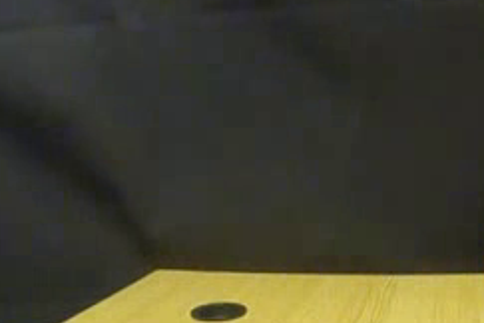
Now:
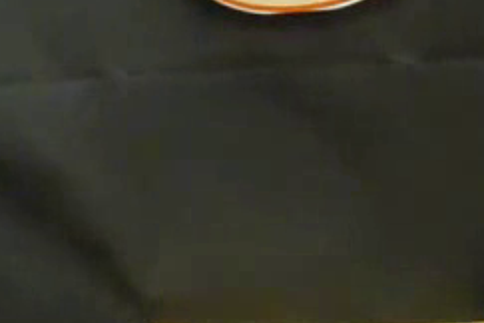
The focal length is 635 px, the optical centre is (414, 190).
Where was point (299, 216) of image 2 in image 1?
[302, 158]
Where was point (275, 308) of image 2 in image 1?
[279, 252]
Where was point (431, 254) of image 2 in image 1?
[436, 199]
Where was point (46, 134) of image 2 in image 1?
[57, 78]
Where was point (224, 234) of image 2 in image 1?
[228, 176]
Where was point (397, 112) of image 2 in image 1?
[401, 52]
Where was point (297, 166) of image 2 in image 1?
[300, 107]
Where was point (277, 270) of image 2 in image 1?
[281, 213]
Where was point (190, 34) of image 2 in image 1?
out of view
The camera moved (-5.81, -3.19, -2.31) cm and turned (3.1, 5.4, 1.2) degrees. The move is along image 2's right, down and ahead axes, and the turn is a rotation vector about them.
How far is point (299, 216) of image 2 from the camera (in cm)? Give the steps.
Same point in image 1: (302, 158)
Lens distortion: small
Corrected for the turn = (302, 158) rotated by (-3.1, -5.4, -1.2) degrees = (239, 195)
Parallax in x = 239 − 299 = -60 px
Pixels from centre = 239 − 414 = -175 px
Depth = (focal length × move right − pixels from centre × move ahead) / parallax = (635 × (-5.81) − (-175) × (-2.31)) / (-60) = (-3689.35 − 404.25) / (-60) = -4093.6 / (-60) = 68.2 cm
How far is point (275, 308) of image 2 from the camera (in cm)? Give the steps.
Same point in image 1: (279, 252)
Lens distortion: too large to triangulate
Depth by eye ≈ 71.2 cm
